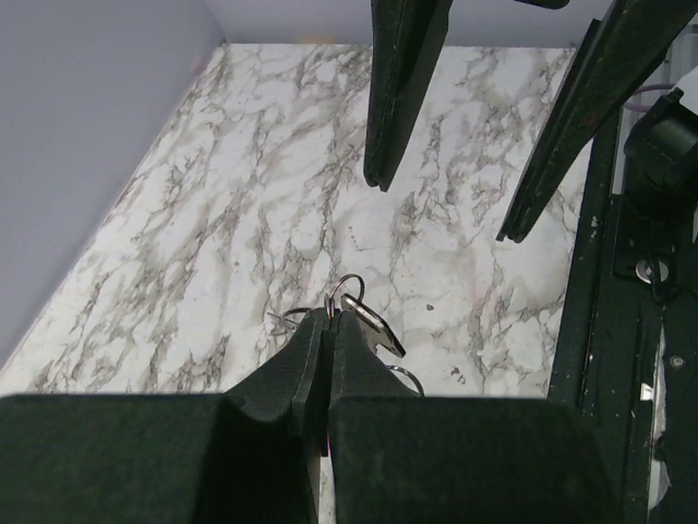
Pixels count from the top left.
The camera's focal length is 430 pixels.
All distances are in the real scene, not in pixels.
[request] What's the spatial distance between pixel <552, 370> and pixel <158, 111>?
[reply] Close to 768 mm.
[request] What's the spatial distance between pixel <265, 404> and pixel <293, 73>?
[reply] Close to 795 mm.
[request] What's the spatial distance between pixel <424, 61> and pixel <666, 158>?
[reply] Close to 367 mm.
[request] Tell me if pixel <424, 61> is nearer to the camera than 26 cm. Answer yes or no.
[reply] yes
